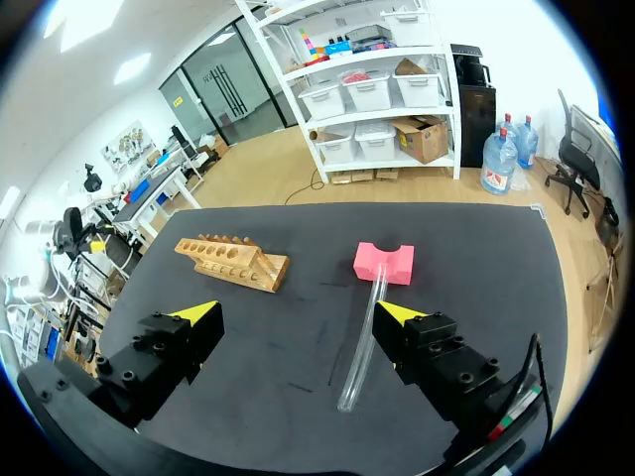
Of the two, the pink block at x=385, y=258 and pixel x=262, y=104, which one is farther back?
Pixel x=262, y=104
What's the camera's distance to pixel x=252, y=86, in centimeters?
About 289.0 cm
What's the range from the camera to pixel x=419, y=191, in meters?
About 1.355 m
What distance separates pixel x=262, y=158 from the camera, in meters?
About 2.813 m
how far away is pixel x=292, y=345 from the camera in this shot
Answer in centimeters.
About 26.8 cm
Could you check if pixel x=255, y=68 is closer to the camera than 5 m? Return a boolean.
True
